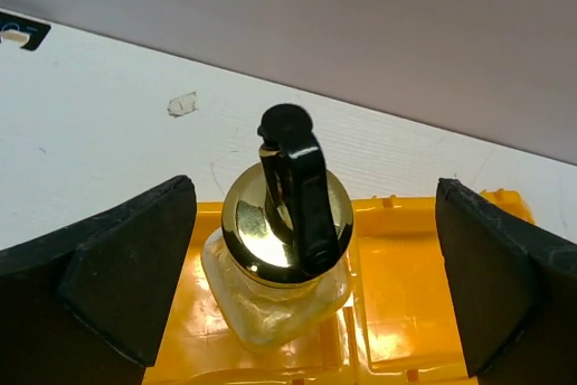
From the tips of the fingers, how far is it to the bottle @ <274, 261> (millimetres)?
43 mm
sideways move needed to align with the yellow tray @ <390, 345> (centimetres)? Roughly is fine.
Right: 5 cm
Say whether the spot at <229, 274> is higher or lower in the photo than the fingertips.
Lower
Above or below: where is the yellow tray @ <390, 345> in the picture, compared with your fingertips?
Below
